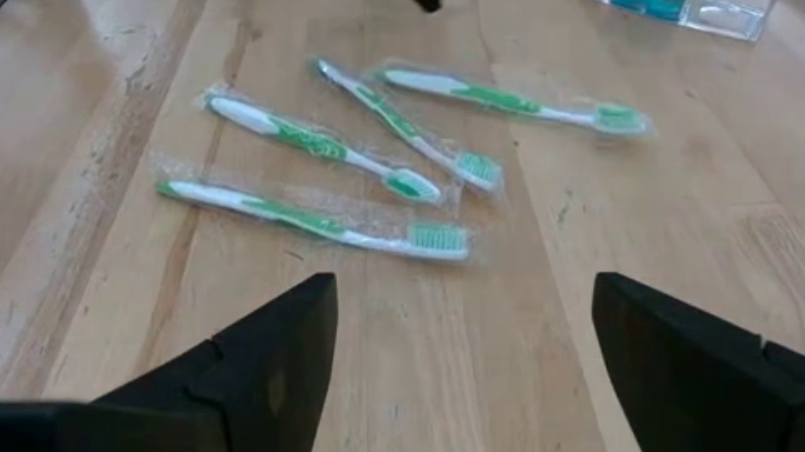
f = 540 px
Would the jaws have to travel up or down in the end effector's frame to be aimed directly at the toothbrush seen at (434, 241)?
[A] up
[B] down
[B]
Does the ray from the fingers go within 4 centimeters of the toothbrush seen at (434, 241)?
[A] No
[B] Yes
[A]
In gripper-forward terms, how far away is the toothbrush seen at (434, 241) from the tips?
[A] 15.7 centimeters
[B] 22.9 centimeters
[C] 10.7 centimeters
[A]
